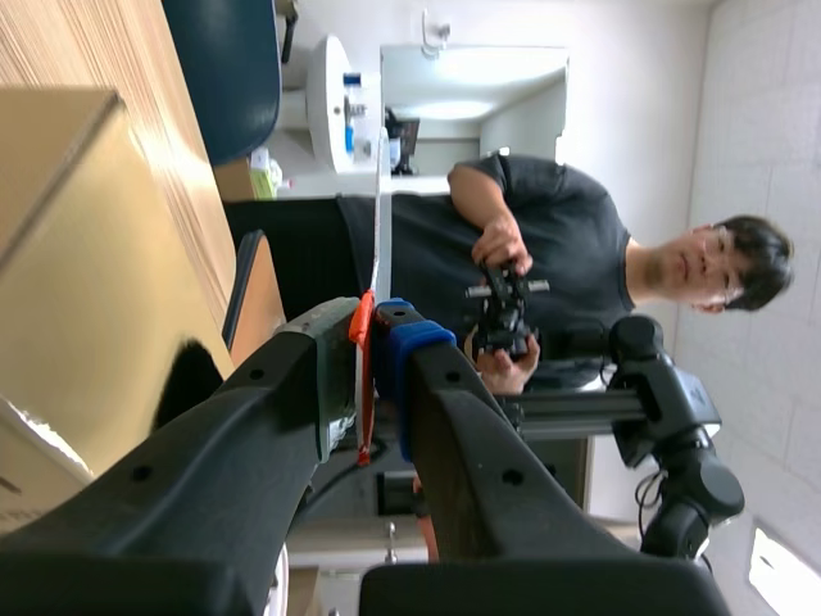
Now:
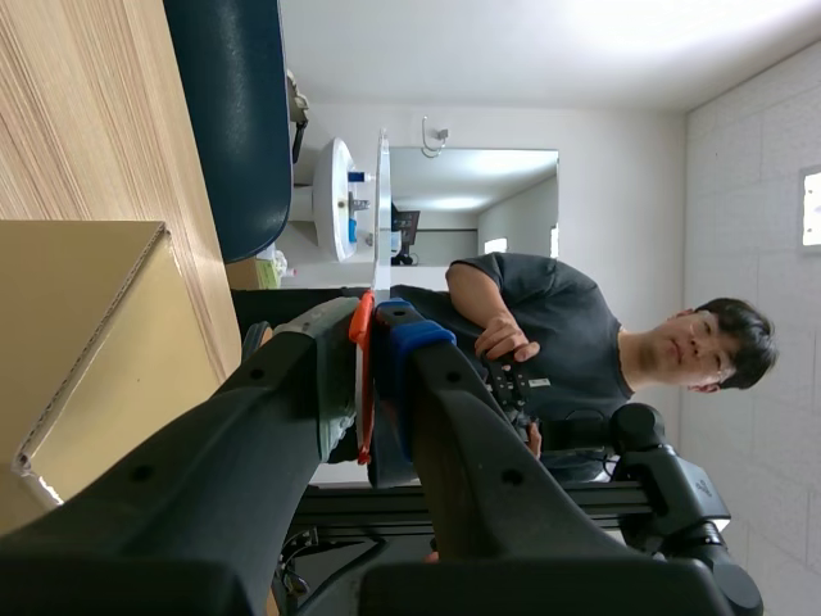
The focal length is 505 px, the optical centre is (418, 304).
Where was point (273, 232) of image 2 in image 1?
[263, 132]
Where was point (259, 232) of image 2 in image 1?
[248, 132]
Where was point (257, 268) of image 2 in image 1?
[251, 179]
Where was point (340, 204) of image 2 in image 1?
[336, 110]
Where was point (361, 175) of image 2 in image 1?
[357, 77]
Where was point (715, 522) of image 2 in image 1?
[706, 428]
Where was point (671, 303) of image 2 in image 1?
[676, 216]
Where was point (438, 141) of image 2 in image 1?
[439, 39]
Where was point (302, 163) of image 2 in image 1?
[293, 64]
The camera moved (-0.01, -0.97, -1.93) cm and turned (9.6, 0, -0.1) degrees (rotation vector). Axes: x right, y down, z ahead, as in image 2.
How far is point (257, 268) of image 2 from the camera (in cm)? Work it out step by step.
Match in image 1: (251, 179)
Lens distortion: small
Corrected for the turn = (251, 179) rotated by (-9.6, 0, 0.1) degrees = (256, 266)
Parallax in y = 266 - 268 = -2 px, too small to triangulate
Estimated depth ≈ 201.8 cm
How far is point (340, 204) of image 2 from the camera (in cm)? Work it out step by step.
Match in image 1: (336, 110)
Lens distortion: small
Corrected for the turn = (336, 110) rotated by (-9.6, 0, 0.1) degrees = (340, 202)
Parallax in y = 202 - 204 = -2 px, too small to triangulate
Estimated depth ≈ 229.5 cm
